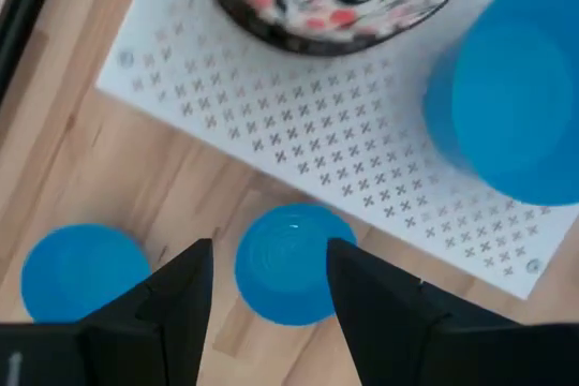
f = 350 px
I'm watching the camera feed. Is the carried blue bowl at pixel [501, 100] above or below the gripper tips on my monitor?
above

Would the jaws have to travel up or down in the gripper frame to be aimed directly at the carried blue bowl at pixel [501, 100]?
up

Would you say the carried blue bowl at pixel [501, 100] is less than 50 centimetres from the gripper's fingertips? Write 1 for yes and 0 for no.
1

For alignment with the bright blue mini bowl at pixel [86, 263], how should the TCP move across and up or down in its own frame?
left: 16.8 centimetres, down: 12.8 centimetres

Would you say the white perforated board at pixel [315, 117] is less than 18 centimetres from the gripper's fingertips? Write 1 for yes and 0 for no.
1

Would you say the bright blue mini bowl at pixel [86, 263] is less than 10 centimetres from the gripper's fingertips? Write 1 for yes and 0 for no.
0

